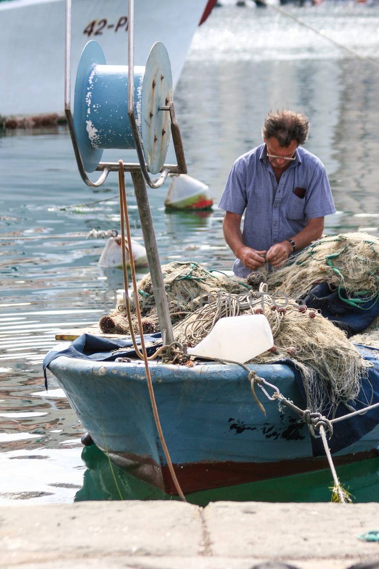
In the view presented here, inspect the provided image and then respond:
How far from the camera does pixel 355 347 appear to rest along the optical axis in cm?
1067

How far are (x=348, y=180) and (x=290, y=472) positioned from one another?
2035 cm

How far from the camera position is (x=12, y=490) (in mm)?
10507

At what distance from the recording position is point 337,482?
29.8 feet

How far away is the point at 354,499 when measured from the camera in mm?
10613

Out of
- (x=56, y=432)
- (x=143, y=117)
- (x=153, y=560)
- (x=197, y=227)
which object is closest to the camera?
(x=153, y=560)

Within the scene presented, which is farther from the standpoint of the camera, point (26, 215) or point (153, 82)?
point (26, 215)

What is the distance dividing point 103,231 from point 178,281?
12.2 m

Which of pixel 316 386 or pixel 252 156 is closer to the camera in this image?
pixel 316 386

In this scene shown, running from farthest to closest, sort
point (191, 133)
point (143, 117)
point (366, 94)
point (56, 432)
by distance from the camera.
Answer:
1. point (366, 94)
2. point (191, 133)
3. point (56, 432)
4. point (143, 117)

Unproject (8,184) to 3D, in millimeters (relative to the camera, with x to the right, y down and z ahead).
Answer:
(-2692, -1486, 31418)

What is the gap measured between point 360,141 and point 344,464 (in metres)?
27.8

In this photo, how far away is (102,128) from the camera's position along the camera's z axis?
29.6 feet

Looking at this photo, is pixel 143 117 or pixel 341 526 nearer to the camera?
pixel 341 526

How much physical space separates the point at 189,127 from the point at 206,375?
34.0 meters

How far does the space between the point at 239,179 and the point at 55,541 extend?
5.73 metres

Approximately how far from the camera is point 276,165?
1249 cm

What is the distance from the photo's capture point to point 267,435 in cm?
1015

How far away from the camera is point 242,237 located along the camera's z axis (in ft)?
42.7

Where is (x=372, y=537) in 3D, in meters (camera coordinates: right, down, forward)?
(0.61, 0.85, 7.07)

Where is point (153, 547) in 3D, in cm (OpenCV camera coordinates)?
(-12, 88, 704)

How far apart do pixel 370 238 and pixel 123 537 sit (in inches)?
203

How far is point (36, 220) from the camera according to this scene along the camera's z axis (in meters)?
26.0
